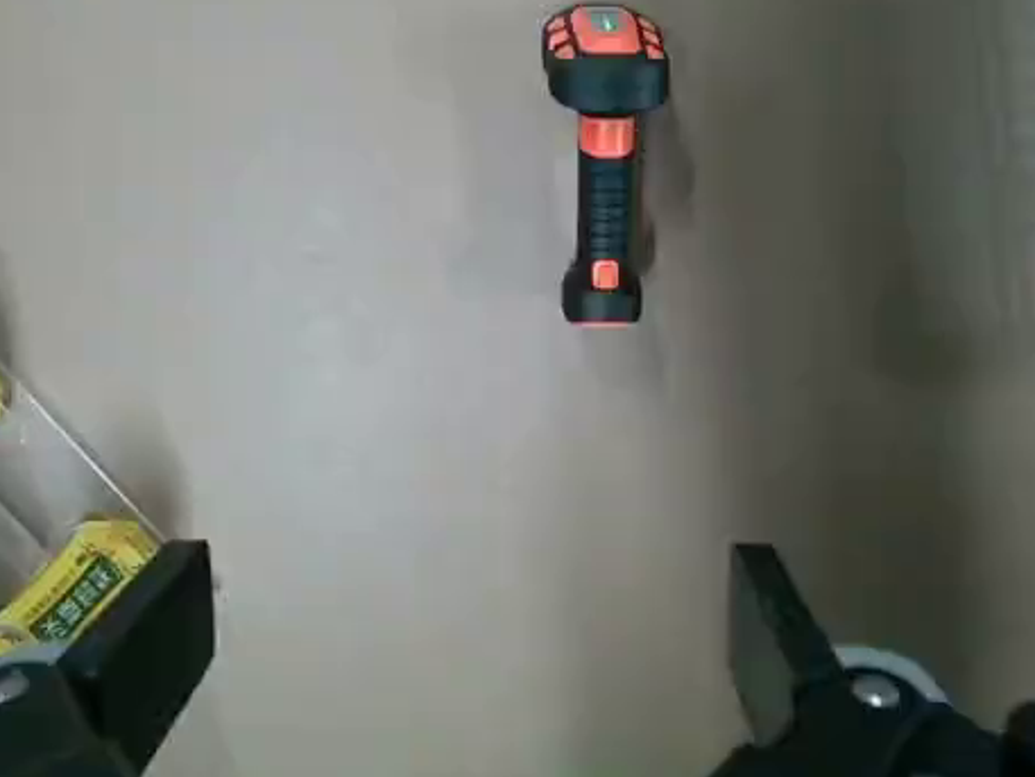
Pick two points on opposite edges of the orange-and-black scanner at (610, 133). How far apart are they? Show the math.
Actual size ≈ 18.6 cm
Endpoints: (602, 4), (623, 323)
Size in the image = √((623 − 602)² + (323 − 4)²) = 320 px
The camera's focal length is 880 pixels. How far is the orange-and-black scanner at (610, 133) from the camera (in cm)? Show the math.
Depth = focal length × actual size ÷ size in the image = 880 × 18.6 ÷ 320 = 51.2 cm
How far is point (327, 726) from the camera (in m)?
0.635
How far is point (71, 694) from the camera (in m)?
0.109
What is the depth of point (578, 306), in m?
0.518
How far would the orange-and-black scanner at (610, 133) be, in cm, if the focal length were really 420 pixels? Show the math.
Depth = focal length × actual size ÷ size in the image = 420 × 18.6 ÷ 320 = 24.4 cm
